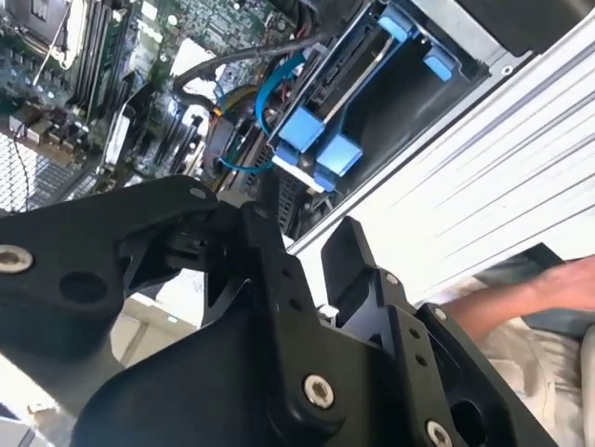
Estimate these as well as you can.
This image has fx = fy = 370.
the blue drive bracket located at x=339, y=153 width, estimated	2.3 cm.
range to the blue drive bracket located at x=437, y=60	18.7 cm.
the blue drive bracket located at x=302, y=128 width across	2.2 cm.
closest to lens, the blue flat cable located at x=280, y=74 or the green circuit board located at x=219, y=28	The blue flat cable.
